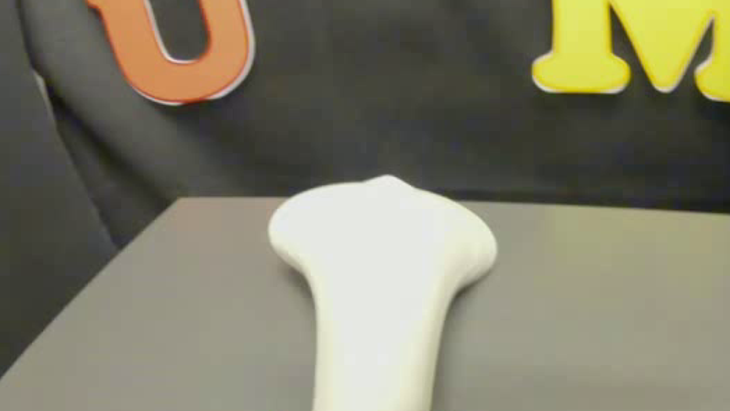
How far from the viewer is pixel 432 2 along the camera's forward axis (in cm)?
46.4

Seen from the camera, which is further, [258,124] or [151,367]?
[258,124]

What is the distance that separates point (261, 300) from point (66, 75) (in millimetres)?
651

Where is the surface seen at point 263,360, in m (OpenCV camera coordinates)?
(-0.044, 0.076, 0.181)

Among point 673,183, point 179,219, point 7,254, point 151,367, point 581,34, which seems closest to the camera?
point 151,367

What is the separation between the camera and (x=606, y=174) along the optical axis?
1.788 feet

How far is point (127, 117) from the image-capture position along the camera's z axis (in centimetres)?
62.9

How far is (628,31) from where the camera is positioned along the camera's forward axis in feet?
1.395

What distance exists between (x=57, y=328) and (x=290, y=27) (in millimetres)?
460

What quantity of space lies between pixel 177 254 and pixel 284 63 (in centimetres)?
36.8

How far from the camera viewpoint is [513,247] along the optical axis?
234mm

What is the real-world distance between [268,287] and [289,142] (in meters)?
0.420

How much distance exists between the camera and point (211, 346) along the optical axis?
193 millimetres

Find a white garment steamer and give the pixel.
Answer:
(375, 298)

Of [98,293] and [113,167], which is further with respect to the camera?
[113,167]

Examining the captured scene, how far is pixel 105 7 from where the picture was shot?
0.522m

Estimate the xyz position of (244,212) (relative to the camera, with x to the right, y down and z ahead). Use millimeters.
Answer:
(-84, 4, 307)

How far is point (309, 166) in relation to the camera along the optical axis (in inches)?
24.97

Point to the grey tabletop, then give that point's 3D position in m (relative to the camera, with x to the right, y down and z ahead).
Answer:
(688, 367), at (0.137, 0.073, 0.139)
